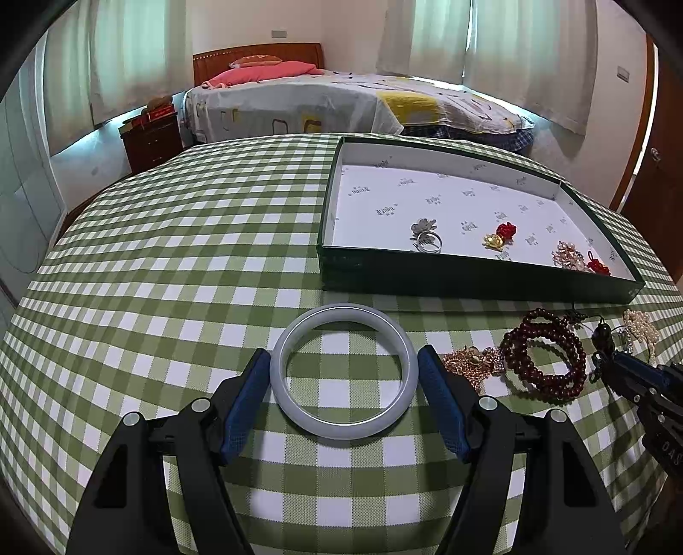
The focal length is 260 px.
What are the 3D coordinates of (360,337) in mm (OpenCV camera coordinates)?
(8, 27, 137)

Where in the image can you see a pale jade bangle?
(344, 415)

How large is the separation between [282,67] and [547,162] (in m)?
2.04

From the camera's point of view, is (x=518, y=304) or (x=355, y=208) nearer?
(x=518, y=304)

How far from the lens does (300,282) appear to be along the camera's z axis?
16.2cm

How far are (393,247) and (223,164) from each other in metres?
0.28

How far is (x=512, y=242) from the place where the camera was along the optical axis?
20.1 centimetres

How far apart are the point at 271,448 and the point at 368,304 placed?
95 mm

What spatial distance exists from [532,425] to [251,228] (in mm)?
219

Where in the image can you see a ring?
(425, 237)

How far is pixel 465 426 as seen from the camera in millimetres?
66

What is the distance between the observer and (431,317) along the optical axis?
5.79 inches

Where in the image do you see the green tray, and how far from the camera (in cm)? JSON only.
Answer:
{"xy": [470, 282], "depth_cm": 14.3}

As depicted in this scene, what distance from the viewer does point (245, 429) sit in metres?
0.08

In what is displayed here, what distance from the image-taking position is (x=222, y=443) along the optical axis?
0.06m

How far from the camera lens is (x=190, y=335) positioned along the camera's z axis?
0.433ft

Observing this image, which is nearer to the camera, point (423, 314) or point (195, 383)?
point (195, 383)

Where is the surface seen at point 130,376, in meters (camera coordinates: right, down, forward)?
(-0.126, 0.054, 0.108)

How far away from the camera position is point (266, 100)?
0.71 m

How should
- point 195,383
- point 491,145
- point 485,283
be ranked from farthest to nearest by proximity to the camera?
point 491,145 > point 485,283 > point 195,383
